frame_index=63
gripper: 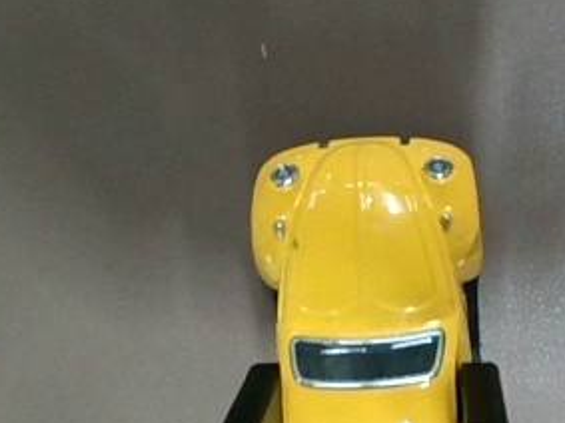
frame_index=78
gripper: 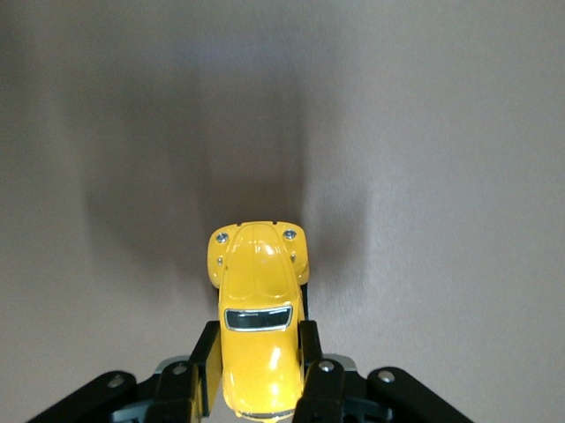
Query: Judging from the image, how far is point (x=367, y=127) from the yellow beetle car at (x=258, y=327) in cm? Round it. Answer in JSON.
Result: {"result_cm": 10}
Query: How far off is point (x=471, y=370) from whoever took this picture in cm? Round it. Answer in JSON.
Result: {"result_cm": 18}
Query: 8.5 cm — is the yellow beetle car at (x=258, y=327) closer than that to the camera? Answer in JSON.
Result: {"result": false}
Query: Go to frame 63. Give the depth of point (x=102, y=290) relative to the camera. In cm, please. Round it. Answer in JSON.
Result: {"result_cm": 19}
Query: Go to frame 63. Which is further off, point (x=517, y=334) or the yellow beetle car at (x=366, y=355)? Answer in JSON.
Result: {"result": "point (x=517, y=334)"}
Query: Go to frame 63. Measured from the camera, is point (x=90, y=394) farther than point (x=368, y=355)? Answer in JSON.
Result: {"result": true}
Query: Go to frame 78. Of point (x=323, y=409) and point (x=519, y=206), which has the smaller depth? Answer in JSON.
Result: {"result": "point (x=323, y=409)"}
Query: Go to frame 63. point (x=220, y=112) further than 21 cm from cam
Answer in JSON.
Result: {"result": false}
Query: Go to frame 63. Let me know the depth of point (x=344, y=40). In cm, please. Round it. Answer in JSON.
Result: {"result_cm": 16}
